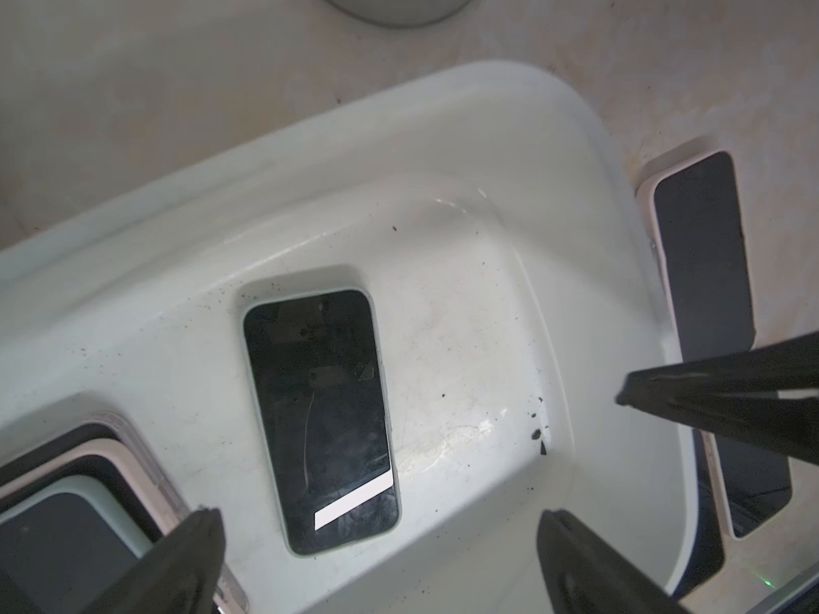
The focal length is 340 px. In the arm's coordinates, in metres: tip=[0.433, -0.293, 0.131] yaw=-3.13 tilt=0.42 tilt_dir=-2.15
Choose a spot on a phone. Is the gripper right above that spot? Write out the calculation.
Phone: pixel (315, 365)
Going straight down, the gripper lands at: (324, 391)
Gap right in the image ≈ -0.006 m
Gap up in the image ≈ 0.015 m
Image right, in the arm's axes = (cos(yaw), sin(yaw)) = (cos(-3.13), sin(-3.13)) = (-1.000, -0.012)
Image up, in the arm's axes = (-sin(yaw), cos(yaw)) = (0.012, -1.000)
Move = gap right * image right + gap up * image up = -0.006 * (-1.000, -0.012) + 0.015 * (0.012, -1.000) = (0.006, -0.015) m
Goal = tip + move = (0.433, -0.293) + (0.006, -0.015) = (0.439, -0.308) m
Distance to move = sqrt(0.006^2 + (-0.015)^2) = 0.016 m
Lined up (within 0.02 m)? 0.016 < 0.02, so yes
